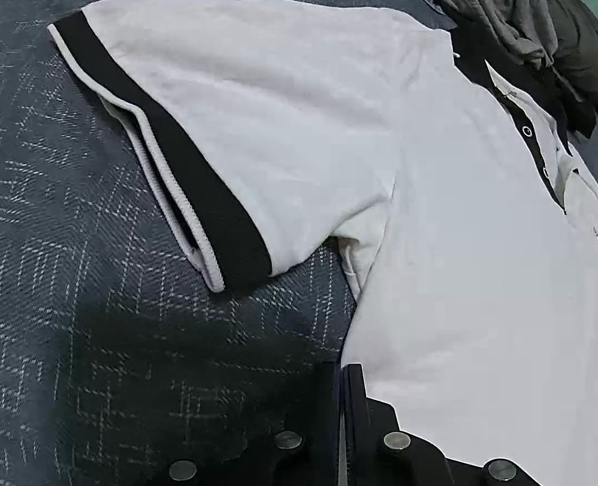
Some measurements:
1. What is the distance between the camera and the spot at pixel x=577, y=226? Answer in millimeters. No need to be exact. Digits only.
239
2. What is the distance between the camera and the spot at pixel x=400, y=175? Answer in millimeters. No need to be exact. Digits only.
139
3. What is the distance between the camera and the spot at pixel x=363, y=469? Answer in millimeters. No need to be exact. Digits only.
62
